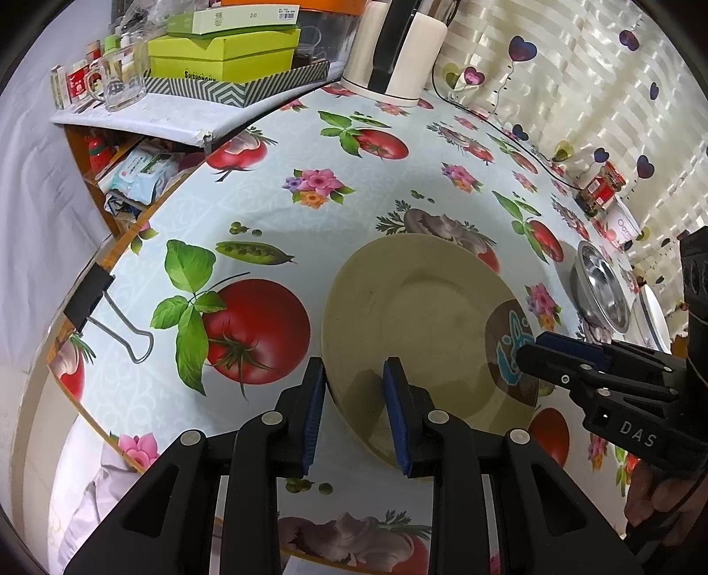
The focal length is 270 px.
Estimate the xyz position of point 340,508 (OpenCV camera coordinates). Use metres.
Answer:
(-0.006, 0.115, 0.115)

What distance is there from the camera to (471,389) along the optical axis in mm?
144

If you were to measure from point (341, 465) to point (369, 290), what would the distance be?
0.320ft

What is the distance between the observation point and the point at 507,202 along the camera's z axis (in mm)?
294

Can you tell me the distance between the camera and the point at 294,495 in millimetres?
114

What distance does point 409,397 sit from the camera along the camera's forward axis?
8.8 centimetres

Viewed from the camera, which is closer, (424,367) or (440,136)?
(424,367)

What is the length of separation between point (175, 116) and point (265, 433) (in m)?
0.386

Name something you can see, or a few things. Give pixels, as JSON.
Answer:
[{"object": "binder clip", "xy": [98, 301]}, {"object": "white kettle", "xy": [398, 49]}, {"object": "steel bowl", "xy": [602, 288]}]

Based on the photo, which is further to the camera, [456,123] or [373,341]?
[456,123]

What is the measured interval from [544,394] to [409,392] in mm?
172

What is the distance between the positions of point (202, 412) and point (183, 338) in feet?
0.152

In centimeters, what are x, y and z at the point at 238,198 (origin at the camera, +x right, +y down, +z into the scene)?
(-9.1, -8.0, 19.6)

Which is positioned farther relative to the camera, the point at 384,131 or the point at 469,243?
the point at 384,131

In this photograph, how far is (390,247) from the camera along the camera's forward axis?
0.530ft

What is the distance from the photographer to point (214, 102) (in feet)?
0.889

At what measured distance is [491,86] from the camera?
39.9 centimetres

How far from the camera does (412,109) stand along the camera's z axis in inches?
14.62
